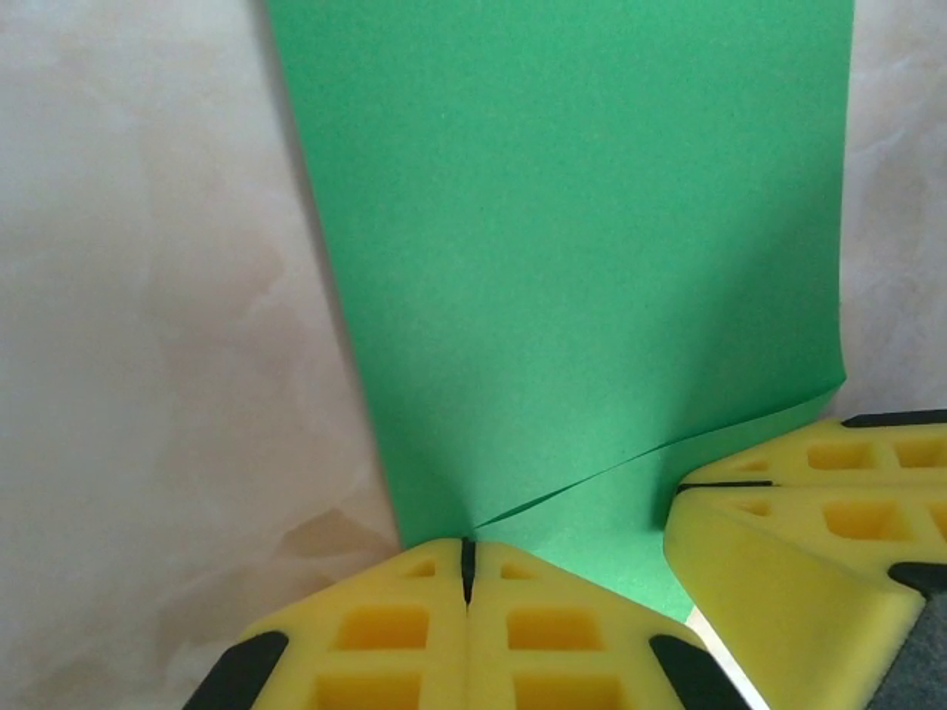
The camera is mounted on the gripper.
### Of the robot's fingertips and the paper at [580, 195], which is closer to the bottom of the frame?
the robot's fingertips

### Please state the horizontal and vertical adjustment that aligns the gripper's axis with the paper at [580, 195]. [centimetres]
right 1.6 centimetres and up 5.6 centimetres

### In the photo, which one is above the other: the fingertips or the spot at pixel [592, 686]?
the fingertips

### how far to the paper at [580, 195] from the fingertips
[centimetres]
~6.1 centimetres

